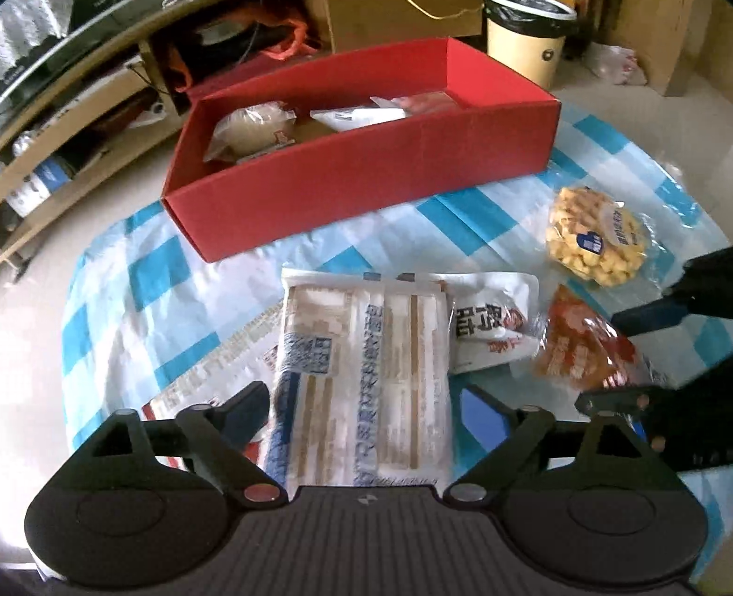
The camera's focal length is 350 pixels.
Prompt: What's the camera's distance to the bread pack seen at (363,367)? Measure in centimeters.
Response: It's roughly 15.7 cm from the lens.

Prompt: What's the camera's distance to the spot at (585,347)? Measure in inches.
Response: 6.2 in, roughly.

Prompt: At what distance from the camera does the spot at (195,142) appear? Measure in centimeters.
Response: 25.1 cm, roughly.

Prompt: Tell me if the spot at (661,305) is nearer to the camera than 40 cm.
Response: yes

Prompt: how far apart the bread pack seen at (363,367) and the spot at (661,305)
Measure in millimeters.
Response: Approximately 172 mm.

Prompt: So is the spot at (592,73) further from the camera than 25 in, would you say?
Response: yes

